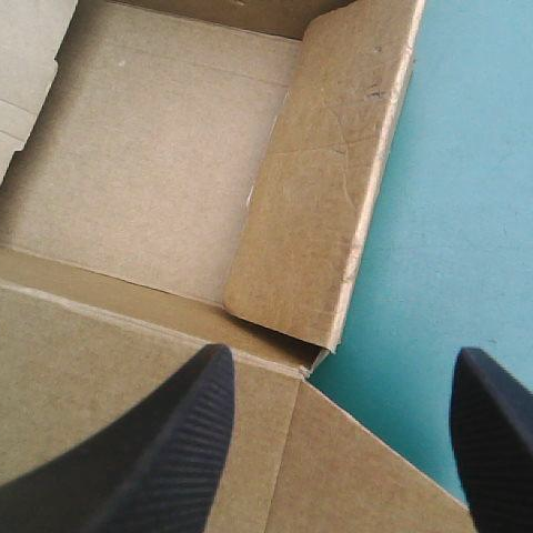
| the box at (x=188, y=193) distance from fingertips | 24.6 centimetres. |
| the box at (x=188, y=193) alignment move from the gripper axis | 9.4 centimetres to the left / 2.0 centimetres down. |
